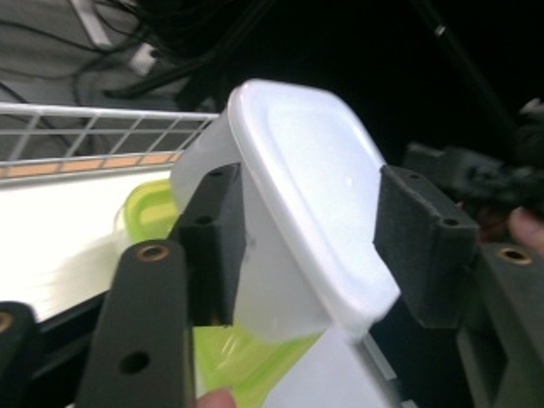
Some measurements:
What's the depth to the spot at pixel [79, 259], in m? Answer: The camera is 0.19m from the spot at pixel [79, 259].
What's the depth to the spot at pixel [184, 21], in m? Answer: The camera is 1.80m from the spot at pixel [184, 21].
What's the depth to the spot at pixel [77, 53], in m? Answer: The camera is 1.47m from the spot at pixel [77, 53].
